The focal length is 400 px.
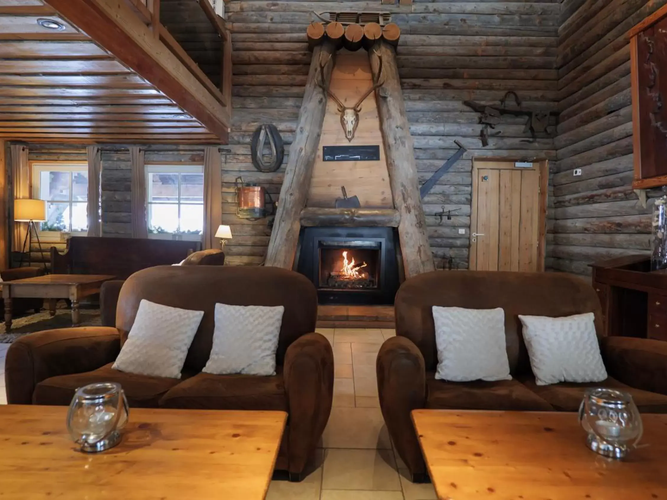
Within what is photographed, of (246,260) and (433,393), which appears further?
(246,260)

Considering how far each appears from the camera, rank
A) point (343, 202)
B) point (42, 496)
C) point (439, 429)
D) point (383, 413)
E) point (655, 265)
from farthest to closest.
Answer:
1. point (343, 202)
2. point (655, 265)
3. point (383, 413)
4. point (439, 429)
5. point (42, 496)

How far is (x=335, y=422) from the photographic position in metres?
2.30

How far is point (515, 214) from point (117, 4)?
5.25 metres

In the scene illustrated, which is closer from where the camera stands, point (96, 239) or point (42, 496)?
point (42, 496)

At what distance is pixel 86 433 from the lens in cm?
111

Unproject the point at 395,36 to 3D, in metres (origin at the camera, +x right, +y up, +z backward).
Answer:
(0.78, 2.69, -5.03)

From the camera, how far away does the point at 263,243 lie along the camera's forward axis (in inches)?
230

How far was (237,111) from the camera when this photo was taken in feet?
18.9

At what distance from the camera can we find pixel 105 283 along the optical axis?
2632 mm

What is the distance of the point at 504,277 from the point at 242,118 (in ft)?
15.3

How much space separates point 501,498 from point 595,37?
571 centimetres

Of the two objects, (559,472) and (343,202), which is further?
(343,202)

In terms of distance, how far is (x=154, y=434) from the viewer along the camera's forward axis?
1214mm

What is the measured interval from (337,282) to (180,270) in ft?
9.99

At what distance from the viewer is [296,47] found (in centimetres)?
572

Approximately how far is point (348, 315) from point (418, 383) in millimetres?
2965

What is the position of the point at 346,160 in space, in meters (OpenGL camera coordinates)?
(0.18, 1.19, -5.31)

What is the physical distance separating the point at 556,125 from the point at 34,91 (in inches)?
251

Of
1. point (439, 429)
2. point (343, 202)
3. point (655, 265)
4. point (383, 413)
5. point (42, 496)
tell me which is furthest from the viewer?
point (343, 202)

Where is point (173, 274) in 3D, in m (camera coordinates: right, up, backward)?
(-0.92, -0.14, -2.31)

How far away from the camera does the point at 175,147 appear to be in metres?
6.22

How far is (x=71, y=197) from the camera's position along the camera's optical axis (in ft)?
21.7
